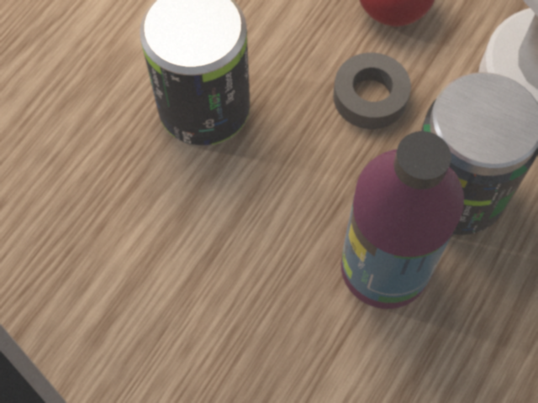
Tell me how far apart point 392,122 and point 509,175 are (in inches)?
5.64

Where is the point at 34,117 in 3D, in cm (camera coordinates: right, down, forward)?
(-18.8, -6.7, 68.2)

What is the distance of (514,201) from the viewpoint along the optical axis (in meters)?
0.649

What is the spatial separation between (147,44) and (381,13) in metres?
0.205

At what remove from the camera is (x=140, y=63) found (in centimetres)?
70.3

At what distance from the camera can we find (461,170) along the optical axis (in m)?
0.553

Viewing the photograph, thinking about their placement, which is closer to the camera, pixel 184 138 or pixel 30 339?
pixel 30 339

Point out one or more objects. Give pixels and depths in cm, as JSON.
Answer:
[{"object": "can", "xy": [197, 68], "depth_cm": 57.2}]

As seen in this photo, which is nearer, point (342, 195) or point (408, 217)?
point (408, 217)

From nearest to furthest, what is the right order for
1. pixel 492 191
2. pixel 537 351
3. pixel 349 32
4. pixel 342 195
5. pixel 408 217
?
pixel 408 217
pixel 492 191
pixel 537 351
pixel 342 195
pixel 349 32

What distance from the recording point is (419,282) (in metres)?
0.574

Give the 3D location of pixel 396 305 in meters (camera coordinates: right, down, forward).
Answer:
(0.091, 0.074, 0.607)

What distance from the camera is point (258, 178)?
0.658m

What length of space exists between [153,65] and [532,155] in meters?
0.262

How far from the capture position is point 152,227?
64.1 cm

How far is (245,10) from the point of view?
2.378 feet

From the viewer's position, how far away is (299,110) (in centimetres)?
68.3

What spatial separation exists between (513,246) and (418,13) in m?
0.200
